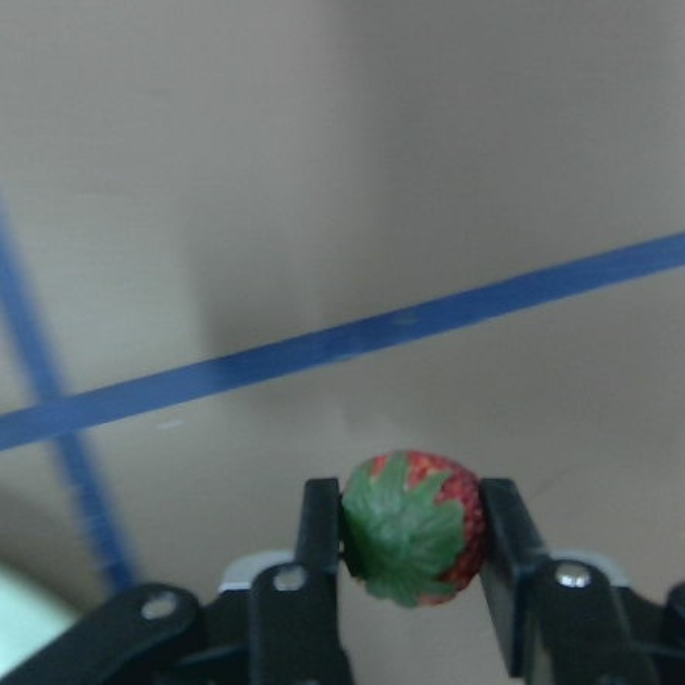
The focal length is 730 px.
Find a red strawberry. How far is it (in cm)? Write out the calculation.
Pixel: (414, 541)
Edges: (410, 451), (418, 604)
Size in pixels = √((418 - 410)² + (604 - 451)²) = 153 px
Actual size ≈ 3.0 cm
Depth = focal length × actual size / size in pixels = 730 × 3.0 / 153 = 14.3 cm
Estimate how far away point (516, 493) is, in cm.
14.8
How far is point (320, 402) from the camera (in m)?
0.192
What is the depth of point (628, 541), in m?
0.223
